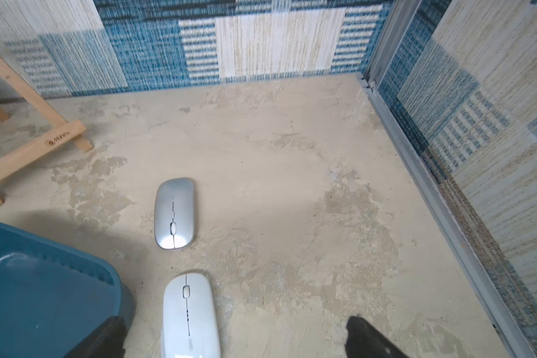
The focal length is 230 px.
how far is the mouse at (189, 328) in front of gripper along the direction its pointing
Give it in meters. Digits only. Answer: 0.102
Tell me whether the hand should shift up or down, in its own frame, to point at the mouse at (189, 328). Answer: down
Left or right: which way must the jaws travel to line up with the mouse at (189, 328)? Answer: left
